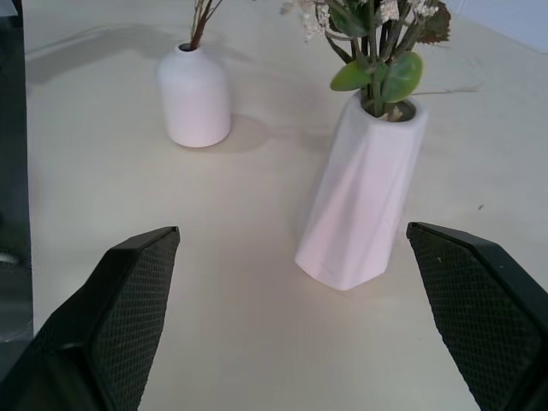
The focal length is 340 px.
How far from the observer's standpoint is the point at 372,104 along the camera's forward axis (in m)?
0.189

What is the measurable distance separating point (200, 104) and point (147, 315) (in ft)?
0.918

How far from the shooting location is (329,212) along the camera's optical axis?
0.233 metres

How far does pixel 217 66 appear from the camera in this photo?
324 millimetres

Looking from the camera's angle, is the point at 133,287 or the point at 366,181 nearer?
the point at 133,287

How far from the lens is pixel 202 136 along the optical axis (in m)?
0.351

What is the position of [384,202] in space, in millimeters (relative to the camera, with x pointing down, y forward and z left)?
(-1, 211, -73)

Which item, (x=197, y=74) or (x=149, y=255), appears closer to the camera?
(x=149, y=255)

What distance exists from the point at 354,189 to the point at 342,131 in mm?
37

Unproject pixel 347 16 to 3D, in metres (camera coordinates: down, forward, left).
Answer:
(-0.085, 0.153, -0.036)

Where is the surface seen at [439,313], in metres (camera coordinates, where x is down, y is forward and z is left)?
(0.028, 0.085, -0.043)

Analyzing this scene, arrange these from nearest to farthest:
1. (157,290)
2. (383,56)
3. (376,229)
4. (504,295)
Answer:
(504,295), (157,290), (383,56), (376,229)

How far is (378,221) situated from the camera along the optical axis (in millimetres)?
220

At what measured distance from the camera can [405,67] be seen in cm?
16.8

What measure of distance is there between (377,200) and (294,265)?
0.094m

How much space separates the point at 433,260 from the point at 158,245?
0.232 feet

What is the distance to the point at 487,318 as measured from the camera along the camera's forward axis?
0.219 ft

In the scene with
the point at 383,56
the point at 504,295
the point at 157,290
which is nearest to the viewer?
the point at 504,295

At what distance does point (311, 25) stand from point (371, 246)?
14.6 centimetres

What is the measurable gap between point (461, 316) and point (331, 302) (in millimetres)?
185

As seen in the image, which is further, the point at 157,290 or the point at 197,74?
the point at 197,74

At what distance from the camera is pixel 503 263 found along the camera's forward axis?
69 mm

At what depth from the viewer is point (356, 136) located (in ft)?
0.645
